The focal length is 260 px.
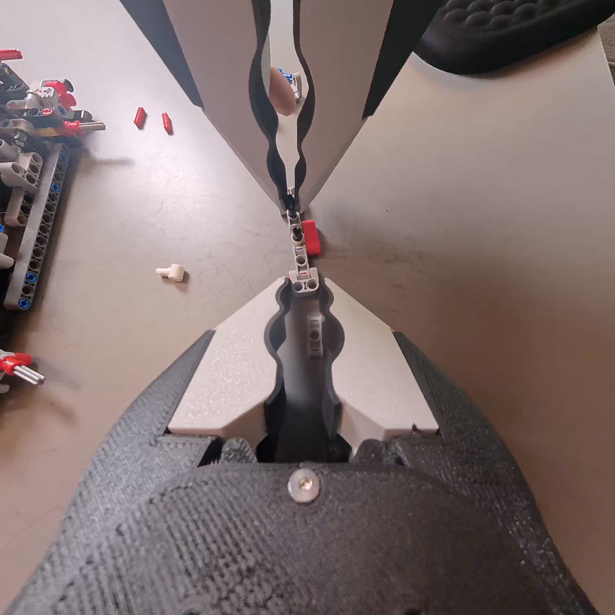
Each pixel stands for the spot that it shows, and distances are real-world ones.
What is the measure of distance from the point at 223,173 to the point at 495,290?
189mm

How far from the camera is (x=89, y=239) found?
17.0cm

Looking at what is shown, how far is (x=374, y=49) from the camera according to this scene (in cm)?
7.8

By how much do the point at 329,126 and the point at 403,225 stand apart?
8.7 centimetres

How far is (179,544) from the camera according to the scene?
0.043m

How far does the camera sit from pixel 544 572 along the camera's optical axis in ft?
0.143

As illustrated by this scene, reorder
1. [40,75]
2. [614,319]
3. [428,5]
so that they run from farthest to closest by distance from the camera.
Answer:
[40,75] → [614,319] → [428,5]

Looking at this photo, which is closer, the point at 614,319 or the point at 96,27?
the point at 614,319

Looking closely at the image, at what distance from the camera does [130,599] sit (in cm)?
3.8

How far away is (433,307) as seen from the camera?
0.493 ft

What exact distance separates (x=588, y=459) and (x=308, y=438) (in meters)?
0.134

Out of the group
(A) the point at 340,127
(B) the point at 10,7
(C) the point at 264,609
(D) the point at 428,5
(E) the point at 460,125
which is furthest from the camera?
(B) the point at 10,7

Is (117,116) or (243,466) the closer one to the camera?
(243,466)

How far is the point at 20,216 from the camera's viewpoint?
0.542 feet

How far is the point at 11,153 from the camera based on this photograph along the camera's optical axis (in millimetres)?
162

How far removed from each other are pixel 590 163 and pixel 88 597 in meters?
0.291

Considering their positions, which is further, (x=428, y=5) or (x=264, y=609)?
(x=428, y=5)

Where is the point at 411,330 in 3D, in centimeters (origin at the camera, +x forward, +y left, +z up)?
(14.7, -5.8, -1.3)

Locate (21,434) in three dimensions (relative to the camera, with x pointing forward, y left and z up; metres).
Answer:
(0.137, 0.149, -0.066)

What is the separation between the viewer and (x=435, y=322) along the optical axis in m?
0.148

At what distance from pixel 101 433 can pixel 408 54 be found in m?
0.205

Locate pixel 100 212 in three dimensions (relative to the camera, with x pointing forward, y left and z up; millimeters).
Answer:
(175, 139, 64)

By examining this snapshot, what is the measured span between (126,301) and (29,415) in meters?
0.075
